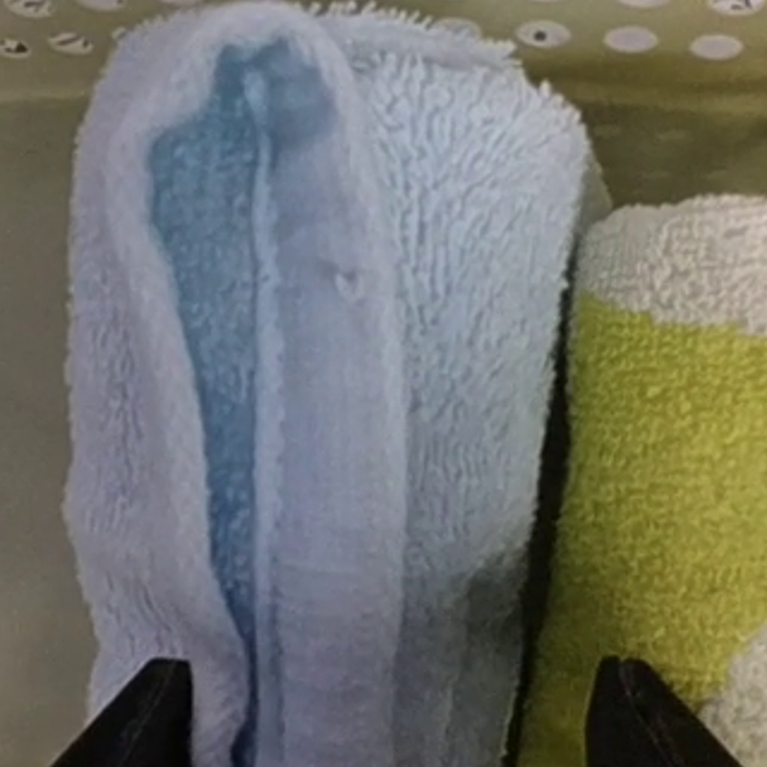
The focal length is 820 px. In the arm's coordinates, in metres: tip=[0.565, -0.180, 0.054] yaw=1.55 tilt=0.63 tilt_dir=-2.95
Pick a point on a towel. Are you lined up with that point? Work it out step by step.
Towel: pixel (744, 547)
Going straight down, the gripper lands at: (395, 699)
Offset right in the image ~ 0.043 m
Offset up in the image ~ 0.019 m
Image right, in the arm's axes = (cos(yaw), sin(yaw)) = (cos(1.55), sin(1.55)) = (0.021, 1.000)
Image up, in the arm's axes = (-sin(yaw), cos(yaw)) = (-1.000, 0.021)
Move = offset right * image right + offset up * image up = 0.043 * (0.021, 1.000) + 0.019 * (-1.000, 0.021) = (-0.018, 0.043) m
New position = tip + move = (0.565, -0.180) + (-0.018, 0.043) = (0.547, -0.137) m
Length of the move = sqrt((-0.018)**2 + 0.043**2) = 0.047 m
Lined up (within 0.02 m)? 0.047 >= 0.02, so no
